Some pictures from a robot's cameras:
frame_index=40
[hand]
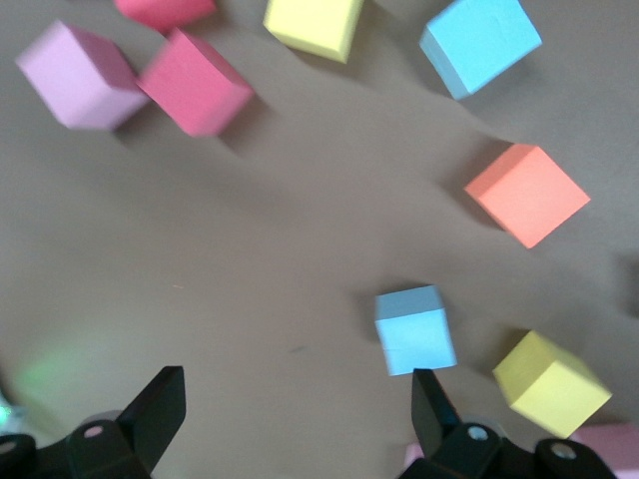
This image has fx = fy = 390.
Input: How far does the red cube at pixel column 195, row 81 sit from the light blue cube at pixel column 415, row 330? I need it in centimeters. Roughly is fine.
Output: 29 centimeters
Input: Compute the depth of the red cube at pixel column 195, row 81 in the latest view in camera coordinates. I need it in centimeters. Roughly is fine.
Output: 32 centimeters
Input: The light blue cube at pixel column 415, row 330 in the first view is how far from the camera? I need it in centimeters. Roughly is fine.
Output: 35 centimeters
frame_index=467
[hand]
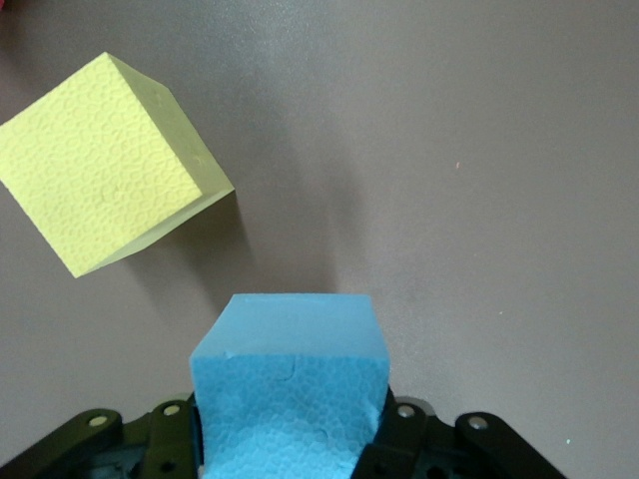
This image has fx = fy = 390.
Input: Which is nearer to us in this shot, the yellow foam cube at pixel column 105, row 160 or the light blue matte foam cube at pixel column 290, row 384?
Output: The light blue matte foam cube
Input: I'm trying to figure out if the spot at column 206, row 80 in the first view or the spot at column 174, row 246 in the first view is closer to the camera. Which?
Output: The spot at column 206, row 80 in the first view
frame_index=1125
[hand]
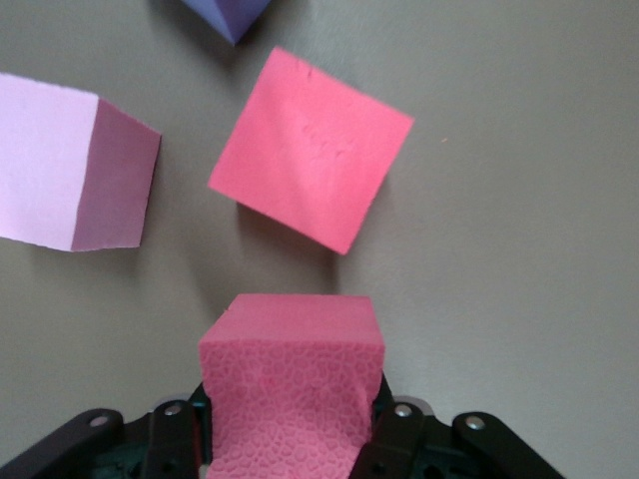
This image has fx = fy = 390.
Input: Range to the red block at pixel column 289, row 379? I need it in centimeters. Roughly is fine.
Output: 12 centimeters
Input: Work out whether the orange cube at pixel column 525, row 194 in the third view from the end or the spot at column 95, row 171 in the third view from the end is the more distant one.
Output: The spot at column 95, row 171 in the third view from the end
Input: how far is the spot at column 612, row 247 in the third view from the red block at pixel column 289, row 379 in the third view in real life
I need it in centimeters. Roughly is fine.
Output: 20 centimeters
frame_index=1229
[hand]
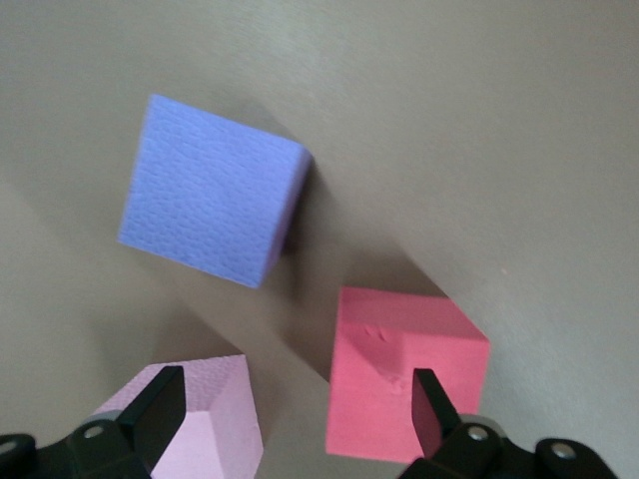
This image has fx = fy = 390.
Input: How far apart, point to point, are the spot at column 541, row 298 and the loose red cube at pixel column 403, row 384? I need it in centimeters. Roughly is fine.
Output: 11 centimeters
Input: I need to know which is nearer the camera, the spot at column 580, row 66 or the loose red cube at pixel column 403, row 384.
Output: The loose red cube at pixel column 403, row 384
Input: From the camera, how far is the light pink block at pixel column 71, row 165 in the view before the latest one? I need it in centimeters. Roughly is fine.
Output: 15 centimeters
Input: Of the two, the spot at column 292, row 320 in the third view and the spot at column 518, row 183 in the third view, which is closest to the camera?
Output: The spot at column 292, row 320 in the third view
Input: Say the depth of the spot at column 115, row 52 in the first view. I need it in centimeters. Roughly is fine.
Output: 37 centimeters
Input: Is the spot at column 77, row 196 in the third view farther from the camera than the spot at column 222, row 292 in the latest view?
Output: No
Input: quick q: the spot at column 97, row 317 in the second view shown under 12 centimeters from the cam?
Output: No
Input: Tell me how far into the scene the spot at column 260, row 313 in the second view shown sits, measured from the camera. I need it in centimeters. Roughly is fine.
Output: 14 centimeters
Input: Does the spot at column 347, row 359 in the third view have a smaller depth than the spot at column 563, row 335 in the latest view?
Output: Yes
